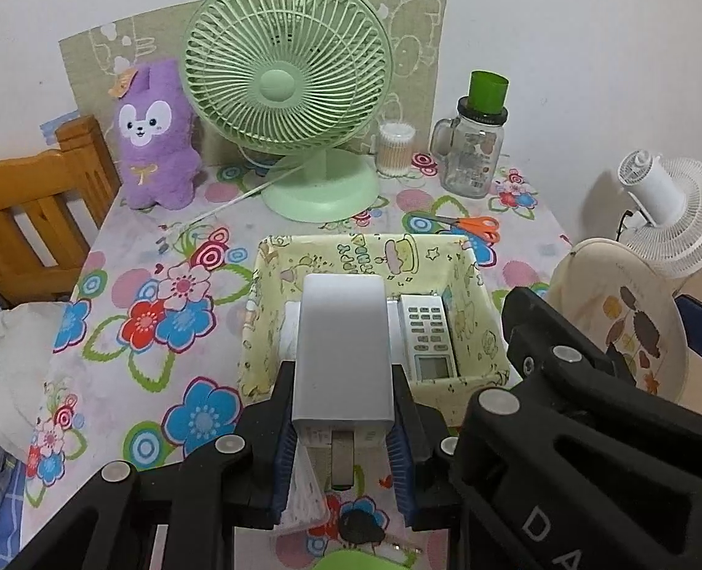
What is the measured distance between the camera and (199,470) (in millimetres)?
64

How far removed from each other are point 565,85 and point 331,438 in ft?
2.429

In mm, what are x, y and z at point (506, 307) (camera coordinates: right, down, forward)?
(52, 8, 119)

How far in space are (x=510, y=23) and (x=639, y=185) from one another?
38.6cm

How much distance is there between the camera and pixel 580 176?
0.727 meters

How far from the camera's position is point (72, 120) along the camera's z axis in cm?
45.0

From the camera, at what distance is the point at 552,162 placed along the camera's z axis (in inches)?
27.13

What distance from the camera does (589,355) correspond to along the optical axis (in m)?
0.073

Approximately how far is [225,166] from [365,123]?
0.310 meters

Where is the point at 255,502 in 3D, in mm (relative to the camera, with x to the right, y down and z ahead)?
(-18, 42, 63)

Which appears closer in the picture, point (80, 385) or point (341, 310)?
point (341, 310)

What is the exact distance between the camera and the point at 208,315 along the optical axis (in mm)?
401

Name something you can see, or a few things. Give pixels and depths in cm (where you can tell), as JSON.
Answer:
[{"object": "black key", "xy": [361, 528], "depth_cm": 26.7}, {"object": "white rectangular power adapter", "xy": [343, 350], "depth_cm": 9.9}, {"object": "purple plush rabbit", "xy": [155, 141], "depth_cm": 44.8}, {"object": "glass mug jar", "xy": [475, 147]}, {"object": "green desk fan", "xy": [287, 85], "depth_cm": 31.4}, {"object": "floral tabletop", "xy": [136, 276], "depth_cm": 43.6}]

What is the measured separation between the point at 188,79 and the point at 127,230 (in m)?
0.267

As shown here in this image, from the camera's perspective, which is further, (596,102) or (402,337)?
(596,102)

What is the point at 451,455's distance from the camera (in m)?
0.072

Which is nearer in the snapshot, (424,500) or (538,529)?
(538,529)

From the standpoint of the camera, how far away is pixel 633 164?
57.2cm
